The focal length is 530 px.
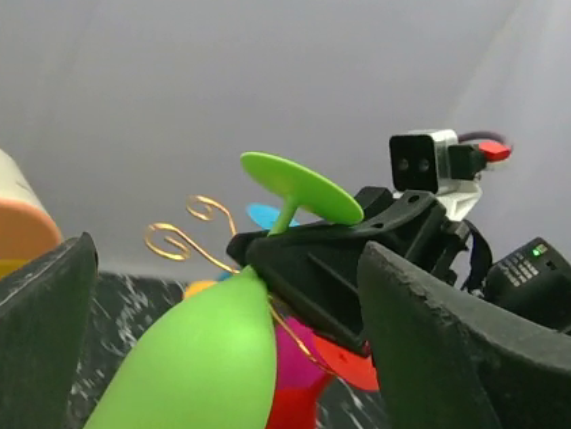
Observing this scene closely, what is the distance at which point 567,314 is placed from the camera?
0.340m

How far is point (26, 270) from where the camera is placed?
10.8cm

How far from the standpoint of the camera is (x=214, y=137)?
994mm

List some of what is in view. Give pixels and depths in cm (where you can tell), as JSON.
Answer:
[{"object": "bowl", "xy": [200, 390], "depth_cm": 23.8}, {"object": "gold scroll", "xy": [186, 240]}]

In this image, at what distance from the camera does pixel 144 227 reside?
1019 mm

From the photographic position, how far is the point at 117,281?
97.8 centimetres

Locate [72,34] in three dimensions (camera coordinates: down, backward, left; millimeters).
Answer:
(-281, -784, 333)

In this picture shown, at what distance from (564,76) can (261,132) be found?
0.549m

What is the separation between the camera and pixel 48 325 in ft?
0.348

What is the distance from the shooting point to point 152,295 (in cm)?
99.4

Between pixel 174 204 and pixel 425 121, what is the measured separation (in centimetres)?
57.5

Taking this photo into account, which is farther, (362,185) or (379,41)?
(362,185)

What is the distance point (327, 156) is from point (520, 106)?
14.77 inches

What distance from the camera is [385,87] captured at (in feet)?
3.592

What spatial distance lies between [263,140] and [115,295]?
0.404 metres

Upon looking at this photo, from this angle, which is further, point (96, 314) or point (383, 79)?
point (383, 79)

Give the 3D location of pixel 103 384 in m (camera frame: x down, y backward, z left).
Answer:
(0.244, -0.756, 0.261)
